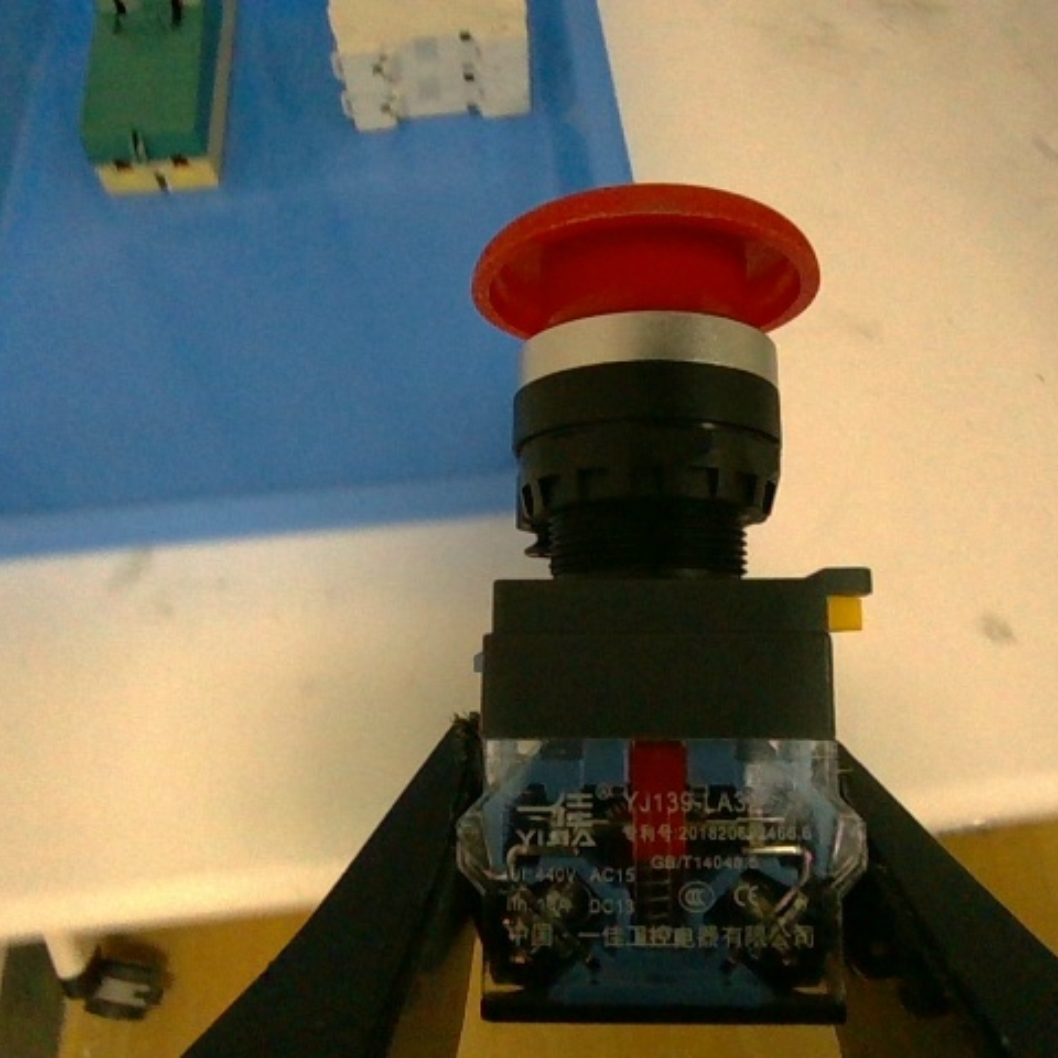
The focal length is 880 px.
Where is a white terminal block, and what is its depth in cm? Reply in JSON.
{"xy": [411, 56], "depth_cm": 34.6}
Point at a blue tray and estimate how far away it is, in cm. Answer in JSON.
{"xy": [82, 369], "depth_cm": 31.8}
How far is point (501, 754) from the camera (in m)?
0.079
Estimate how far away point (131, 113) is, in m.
0.332
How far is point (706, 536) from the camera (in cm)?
8.5
